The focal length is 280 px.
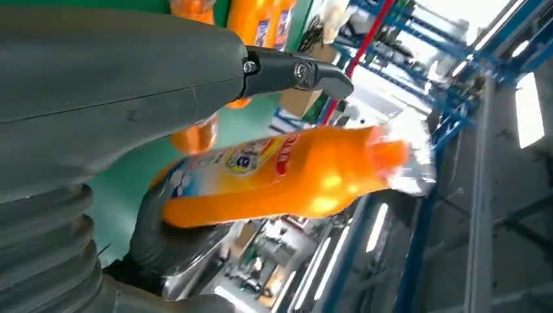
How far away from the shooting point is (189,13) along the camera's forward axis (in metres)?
0.327

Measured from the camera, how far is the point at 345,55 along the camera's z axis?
2.760 metres

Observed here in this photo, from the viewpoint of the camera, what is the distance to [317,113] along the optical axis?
3.178 metres
